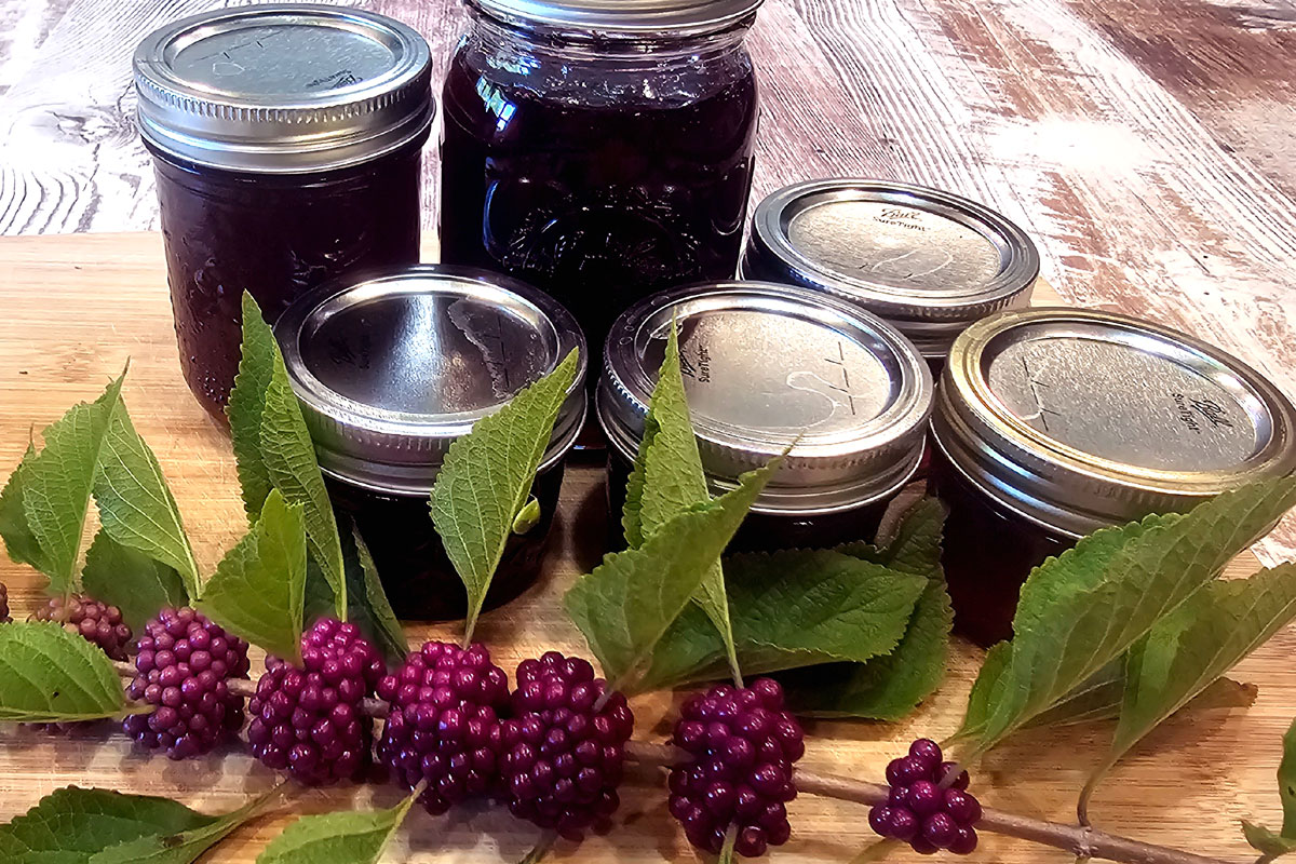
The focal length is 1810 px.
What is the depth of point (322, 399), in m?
0.375
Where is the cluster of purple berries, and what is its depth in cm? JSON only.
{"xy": [564, 746], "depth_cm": 33.6}
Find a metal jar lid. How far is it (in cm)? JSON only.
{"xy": [777, 391], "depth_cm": 39.2}
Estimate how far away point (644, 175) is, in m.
0.404
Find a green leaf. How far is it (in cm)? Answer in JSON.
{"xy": [679, 482], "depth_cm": 34.6}
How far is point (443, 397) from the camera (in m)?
0.381
